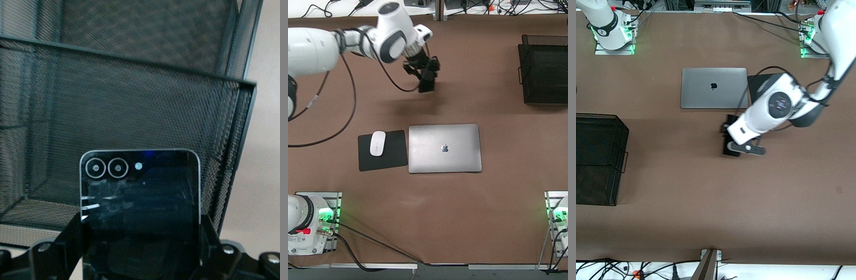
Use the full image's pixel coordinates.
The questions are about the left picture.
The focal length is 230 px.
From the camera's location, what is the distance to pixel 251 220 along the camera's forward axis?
377 mm

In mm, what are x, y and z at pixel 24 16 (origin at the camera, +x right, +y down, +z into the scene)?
(-123, -134, 253)

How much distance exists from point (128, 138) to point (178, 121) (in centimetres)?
8.3

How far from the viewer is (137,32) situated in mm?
329

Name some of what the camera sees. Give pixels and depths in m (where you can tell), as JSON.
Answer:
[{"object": "black mesh basket", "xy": [118, 105]}, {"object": "small black phone", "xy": [139, 199], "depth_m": 0.152}]

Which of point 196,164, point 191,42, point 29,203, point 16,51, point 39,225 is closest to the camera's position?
point 196,164

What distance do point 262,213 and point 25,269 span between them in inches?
15.04

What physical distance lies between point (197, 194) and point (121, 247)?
63mm

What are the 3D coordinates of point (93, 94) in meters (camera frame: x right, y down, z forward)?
(-0.069, -0.069, 0.347)

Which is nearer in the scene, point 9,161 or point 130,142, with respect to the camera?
point 9,161

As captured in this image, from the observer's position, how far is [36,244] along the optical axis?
11.8 centimetres

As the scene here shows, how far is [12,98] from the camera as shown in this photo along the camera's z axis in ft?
0.840

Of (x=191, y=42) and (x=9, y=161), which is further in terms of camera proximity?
(x=191, y=42)

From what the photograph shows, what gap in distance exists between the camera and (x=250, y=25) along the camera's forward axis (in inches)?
8.59

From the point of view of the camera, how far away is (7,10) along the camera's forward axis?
0.750ft

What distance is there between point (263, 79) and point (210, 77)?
0.608ft

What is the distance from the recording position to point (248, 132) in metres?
0.349

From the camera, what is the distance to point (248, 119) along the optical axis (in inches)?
8.08
